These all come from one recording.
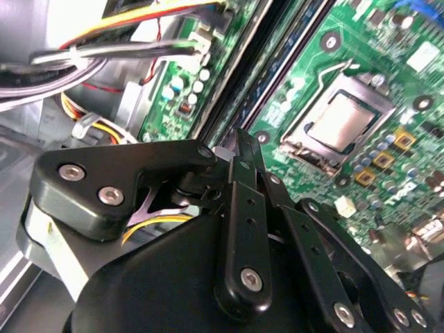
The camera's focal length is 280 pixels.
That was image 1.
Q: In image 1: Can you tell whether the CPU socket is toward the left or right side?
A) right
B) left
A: A
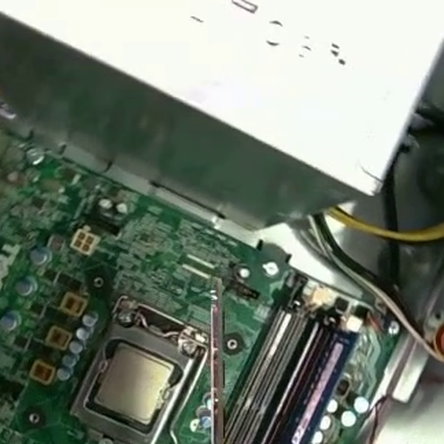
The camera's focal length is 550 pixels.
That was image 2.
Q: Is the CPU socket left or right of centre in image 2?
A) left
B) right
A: A
